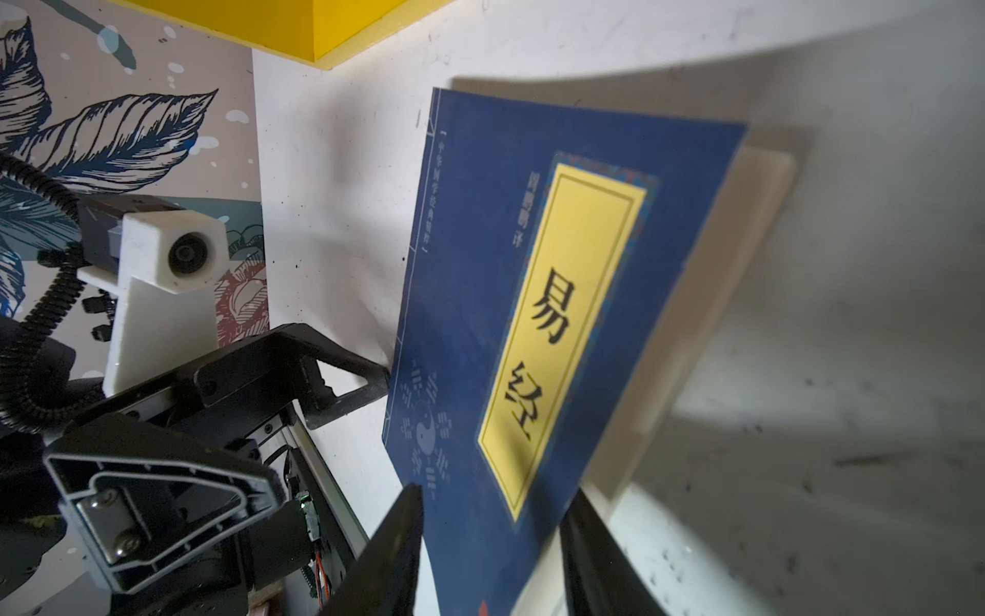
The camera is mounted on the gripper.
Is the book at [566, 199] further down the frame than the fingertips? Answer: no
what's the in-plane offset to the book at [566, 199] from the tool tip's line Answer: right: 20 mm, up: 70 mm
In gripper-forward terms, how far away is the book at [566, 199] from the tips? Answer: about 27 mm
